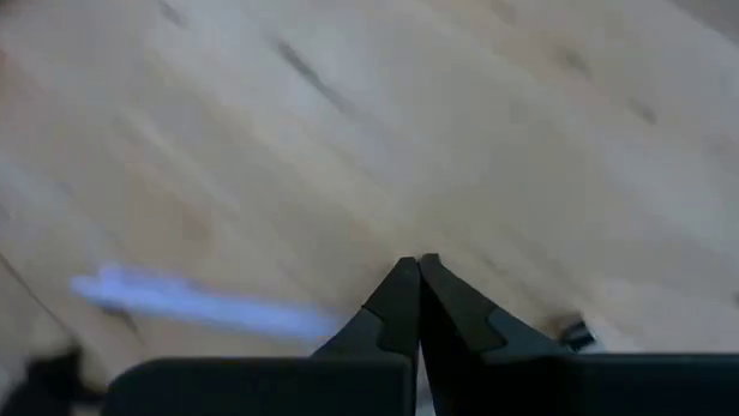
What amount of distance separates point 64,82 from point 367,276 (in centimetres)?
11.9

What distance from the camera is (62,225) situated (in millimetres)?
142

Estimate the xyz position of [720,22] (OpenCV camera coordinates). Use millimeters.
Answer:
(72, -38, 77)

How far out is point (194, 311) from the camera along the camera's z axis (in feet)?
0.43

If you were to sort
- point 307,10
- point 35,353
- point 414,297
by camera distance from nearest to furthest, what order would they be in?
point 414,297 < point 307,10 < point 35,353

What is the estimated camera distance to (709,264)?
0.276ft

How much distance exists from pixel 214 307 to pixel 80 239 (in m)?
0.06

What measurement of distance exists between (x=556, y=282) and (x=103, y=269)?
5.81 inches

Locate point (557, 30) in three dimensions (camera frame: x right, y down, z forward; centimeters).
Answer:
(4.2, -4.0, 8.5)

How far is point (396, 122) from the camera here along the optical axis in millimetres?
100

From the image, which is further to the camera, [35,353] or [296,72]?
[35,353]

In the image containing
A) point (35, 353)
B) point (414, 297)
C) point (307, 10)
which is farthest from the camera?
point (35, 353)

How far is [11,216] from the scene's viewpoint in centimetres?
14.9

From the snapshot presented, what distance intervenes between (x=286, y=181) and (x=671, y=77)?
0.316ft

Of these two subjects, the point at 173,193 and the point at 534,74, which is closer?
the point at 534,74

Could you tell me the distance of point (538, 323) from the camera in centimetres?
9.8

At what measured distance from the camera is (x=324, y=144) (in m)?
0.11

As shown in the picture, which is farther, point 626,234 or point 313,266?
point 313,266

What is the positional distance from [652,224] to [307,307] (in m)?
0.09

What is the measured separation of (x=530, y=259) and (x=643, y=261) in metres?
0.03

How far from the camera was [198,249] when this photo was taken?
4.94 inches

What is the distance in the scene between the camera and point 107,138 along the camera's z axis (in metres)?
0.13

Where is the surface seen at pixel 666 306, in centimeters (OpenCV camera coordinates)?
(7.0, 2.3, 8.8)
